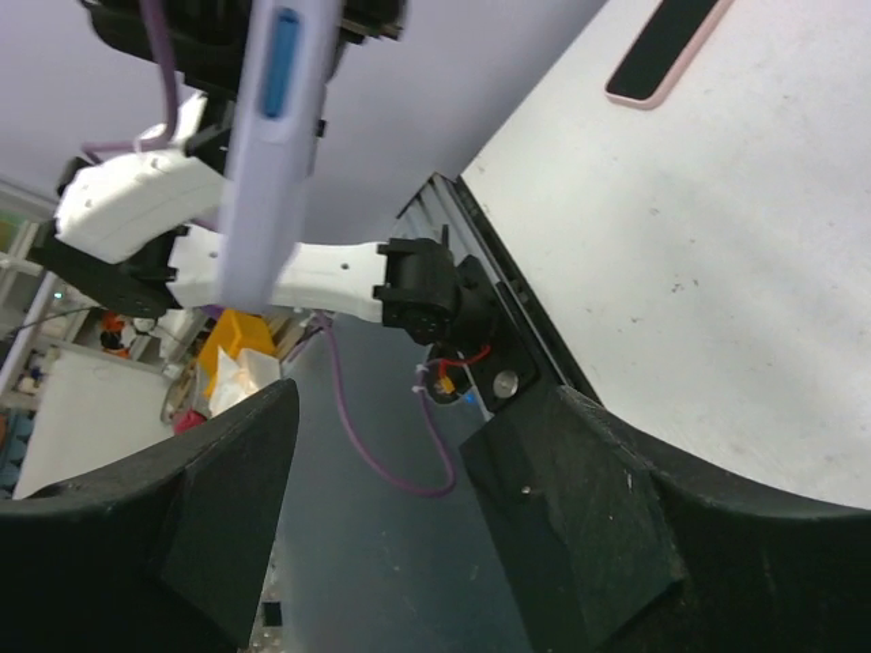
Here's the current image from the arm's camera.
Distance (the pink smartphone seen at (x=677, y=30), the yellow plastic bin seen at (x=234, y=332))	80.9cm.
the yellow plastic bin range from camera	97.2cm.
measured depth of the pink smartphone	52.2cm.
